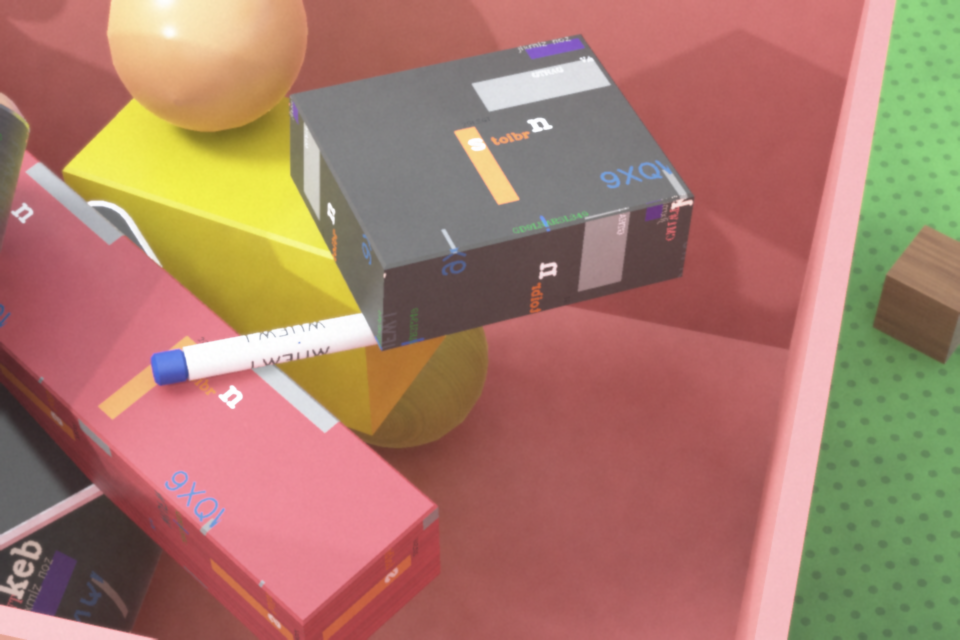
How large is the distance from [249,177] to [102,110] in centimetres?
14.6

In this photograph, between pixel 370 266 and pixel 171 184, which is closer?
pixel 370 266

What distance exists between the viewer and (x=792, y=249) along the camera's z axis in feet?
2.48

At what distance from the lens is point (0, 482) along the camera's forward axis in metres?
0.61

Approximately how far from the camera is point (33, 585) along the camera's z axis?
64.8 cm

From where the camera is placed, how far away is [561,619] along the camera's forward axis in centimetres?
72.1

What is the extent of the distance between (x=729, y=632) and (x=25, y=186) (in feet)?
0.86

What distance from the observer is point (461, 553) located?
73.5cm

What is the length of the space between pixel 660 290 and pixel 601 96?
18.0cm

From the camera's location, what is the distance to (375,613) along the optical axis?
1.900 feet

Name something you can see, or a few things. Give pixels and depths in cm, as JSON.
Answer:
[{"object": "pen", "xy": [261, 349], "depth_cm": 58.5}]

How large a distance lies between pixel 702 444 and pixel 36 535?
230 millimetres

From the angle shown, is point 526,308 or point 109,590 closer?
point 526,308

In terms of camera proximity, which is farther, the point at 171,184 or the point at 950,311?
the point at 950,311

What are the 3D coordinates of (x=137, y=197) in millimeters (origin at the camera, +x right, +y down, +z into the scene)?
(-97, -35, 651)

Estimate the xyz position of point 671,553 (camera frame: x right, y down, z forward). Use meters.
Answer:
(0.062, 0.075, 0.738)

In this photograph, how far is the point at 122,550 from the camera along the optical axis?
0.67m

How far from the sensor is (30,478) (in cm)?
60.8
